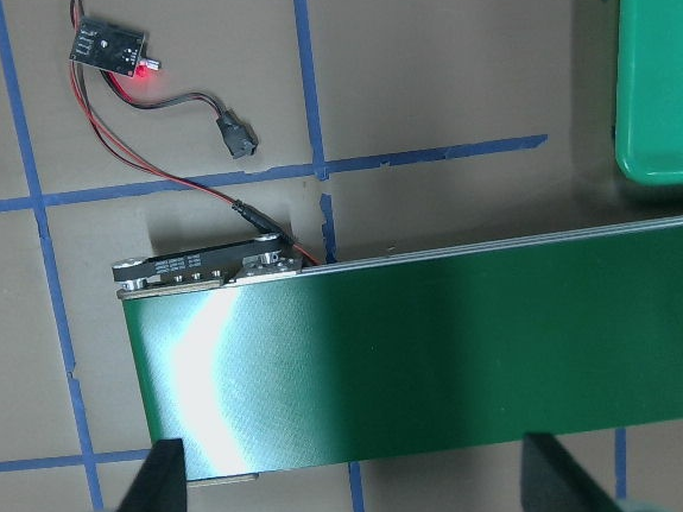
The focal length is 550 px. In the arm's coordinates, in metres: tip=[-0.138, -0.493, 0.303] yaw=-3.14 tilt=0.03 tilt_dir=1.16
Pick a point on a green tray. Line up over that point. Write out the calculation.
Green tray: at (650, 75)
Spot straight below the gripper: (329, 284)
Gap right in the image ≈ 0.258 m
Gap up in the image ≈ 0.151 m
Image right, in the arm's axes = (cos(yaw), sin(yaw)) = (cos(-3.14), sin(-3.14)) = (-1.000, -0.002)
Image up, in the arm's axes = (-sin(yaw), cos(yaw)) = (0.002, -1.000)
Move = gap right * image right + gap up * image up = 0.258 * (-1.000, -0.002) + 0.151 * (0.002, -1.000) = (-0.258, -0.152) m
New position = tip + move = (-0.138, -0.493) + (-0.258, -0.152) = (-0.396, -0.645) m
Distance to move = sqrt((-0.258)^2 + (-0.152)^2) = 0.299 m
Lined up to begin with (within 0.02 m)? 0.299 >= 0.02, so no
